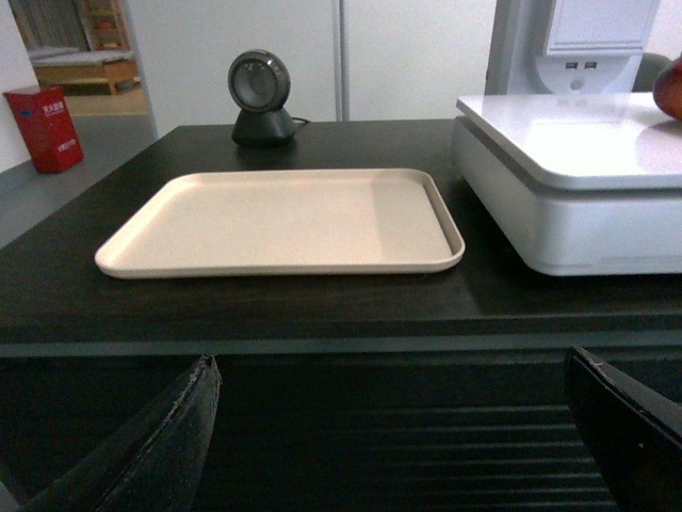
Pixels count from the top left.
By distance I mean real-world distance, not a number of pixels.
- distance from the spot at pixel (x=341, y=399) to the spot at pixel (x=226, y=209)?
- ~23.8 cm
- Camera-wise, the spot at pixel (x=456, y=365) or the spot at pixel (x=61, y=261), which is closer?
- The spot at pixel (x=456, y=365)
- Give a pixel on a small round black scanner, and its distance along the optical axis in centimeters.
- (x=258, y=96), 64.3 cm
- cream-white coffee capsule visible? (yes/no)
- No
